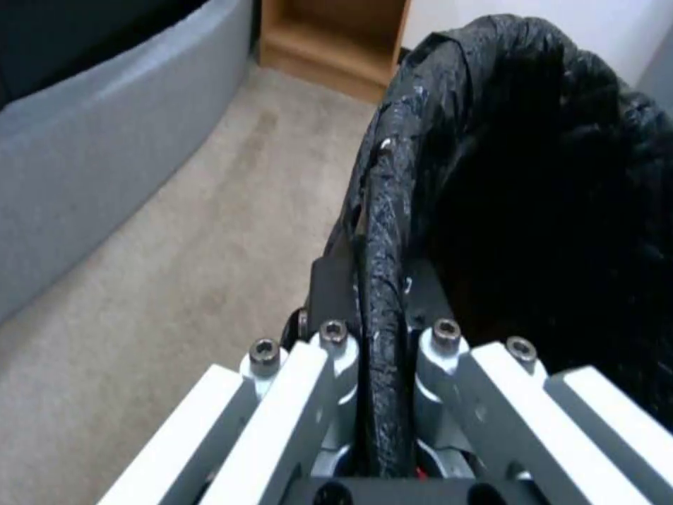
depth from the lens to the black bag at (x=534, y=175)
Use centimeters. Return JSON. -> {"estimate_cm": 19.2}
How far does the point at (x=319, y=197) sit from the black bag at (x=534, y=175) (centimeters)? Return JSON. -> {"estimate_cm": 57.4}
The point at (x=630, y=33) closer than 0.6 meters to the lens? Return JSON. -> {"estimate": false}
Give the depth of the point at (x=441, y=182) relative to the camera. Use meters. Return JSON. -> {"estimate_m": 0.150}
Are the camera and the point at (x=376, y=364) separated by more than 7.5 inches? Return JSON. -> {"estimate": false}
